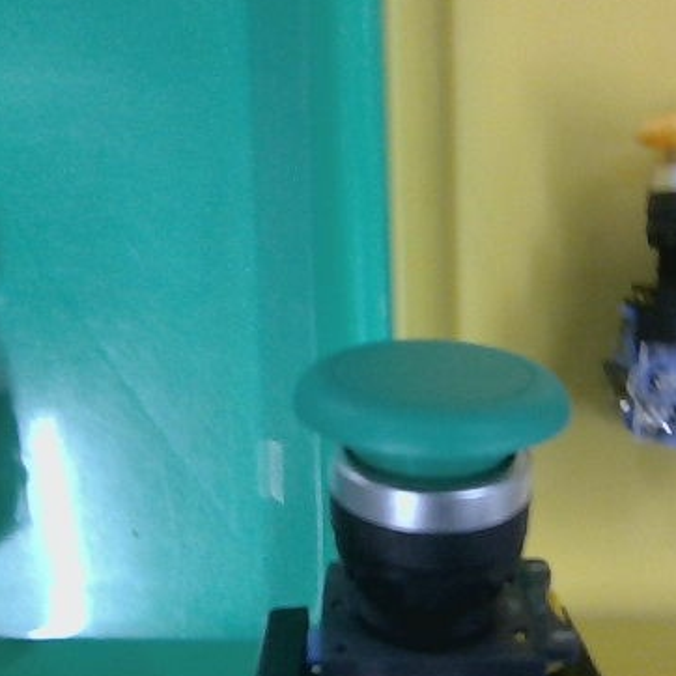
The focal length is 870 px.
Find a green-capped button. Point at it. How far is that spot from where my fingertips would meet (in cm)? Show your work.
Where the fingertips would meet: at (414, 658), depth ≈ 16.0 cm
Green-capped button: at (428, 409), depth ≈ 11.6 cm
Forward = object depth - fingertip depth = 11.6 - 16.0 = -4.4 cm
Right of the fingertips ≈ -0.1 cm
Down from the fingertips ≈ -4.9 cm
Total distance = √(forward² + right² + down²) = √((-4.4)² + (-0.1)² + (-4.9)²) = 6.6 cm
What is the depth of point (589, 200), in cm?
23.2
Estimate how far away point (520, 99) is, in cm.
23.1
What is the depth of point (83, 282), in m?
0.23
